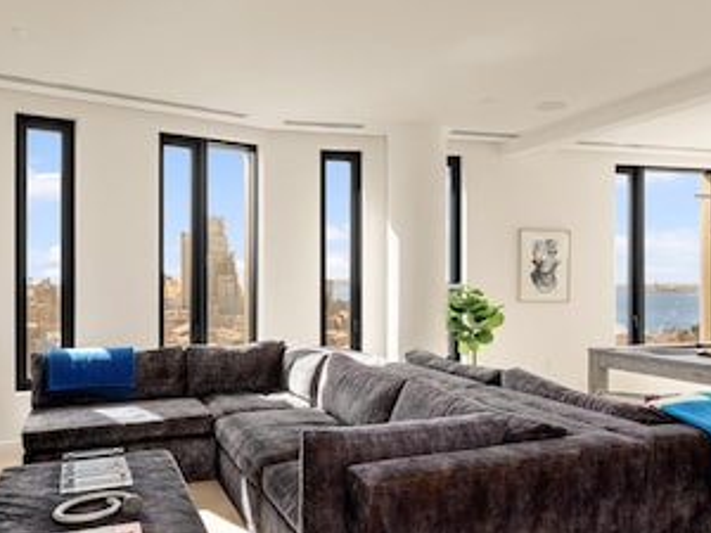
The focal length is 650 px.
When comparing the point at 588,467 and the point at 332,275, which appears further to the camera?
the point at 332,275

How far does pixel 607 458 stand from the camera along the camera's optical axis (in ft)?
7.44

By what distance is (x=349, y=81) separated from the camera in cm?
478

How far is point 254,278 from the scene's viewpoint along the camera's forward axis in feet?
20.2

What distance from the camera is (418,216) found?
5.89 meters

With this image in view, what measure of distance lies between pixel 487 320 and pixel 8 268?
4.15 meters

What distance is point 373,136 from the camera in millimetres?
6456

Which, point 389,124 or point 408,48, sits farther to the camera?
point 389,124

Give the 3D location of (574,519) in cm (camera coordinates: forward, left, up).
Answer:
(220, -76, -88)

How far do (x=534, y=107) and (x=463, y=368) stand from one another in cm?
284

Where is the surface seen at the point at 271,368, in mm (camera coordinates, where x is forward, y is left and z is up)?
(5107, 667, -816)

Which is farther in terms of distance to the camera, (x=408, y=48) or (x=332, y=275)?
(x=332, y=275)

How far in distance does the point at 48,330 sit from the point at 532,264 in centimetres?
489

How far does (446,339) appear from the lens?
6.04 meters

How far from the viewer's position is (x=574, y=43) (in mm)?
4060

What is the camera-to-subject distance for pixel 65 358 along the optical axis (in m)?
4.51

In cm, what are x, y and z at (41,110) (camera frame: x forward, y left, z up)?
(514, 247, 122)

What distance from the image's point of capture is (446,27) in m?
3.78

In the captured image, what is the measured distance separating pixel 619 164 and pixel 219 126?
465 cm

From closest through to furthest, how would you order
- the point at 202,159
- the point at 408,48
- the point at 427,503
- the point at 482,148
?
the point at 427,503 < the point at 408,48 < the point at 202,159 < the point at 482,148

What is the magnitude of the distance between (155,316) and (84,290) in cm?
62

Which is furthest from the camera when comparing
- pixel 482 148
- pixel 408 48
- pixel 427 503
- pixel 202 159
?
pixel 482 148

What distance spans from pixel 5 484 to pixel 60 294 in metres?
2.81
